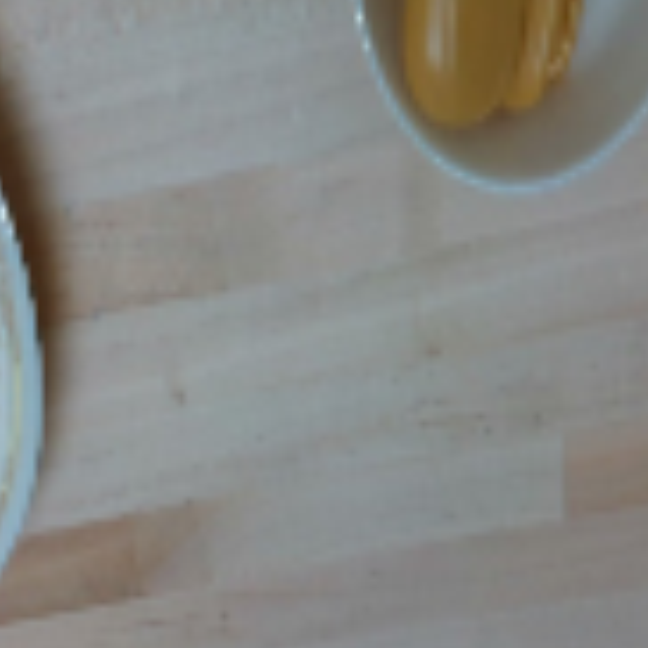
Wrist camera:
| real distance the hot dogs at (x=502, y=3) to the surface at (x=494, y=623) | 8.7 in |
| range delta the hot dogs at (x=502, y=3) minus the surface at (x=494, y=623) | -4.4 in |
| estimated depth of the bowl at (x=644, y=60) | 11.8 in |
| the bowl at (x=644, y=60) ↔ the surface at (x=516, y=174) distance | 2.1 in |
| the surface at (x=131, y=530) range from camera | 15.8 in |
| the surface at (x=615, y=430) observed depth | 14.7 in |
